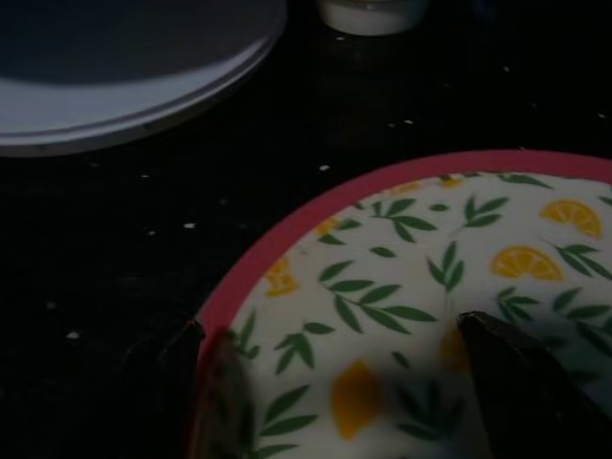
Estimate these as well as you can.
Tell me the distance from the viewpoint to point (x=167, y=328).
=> about 0.102 m
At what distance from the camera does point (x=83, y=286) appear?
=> about 0.162 m
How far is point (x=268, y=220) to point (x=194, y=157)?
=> about 0.050 m
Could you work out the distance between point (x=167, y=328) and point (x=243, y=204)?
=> about 0.090 m
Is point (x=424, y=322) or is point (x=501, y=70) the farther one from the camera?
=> point (x=501, y=70)
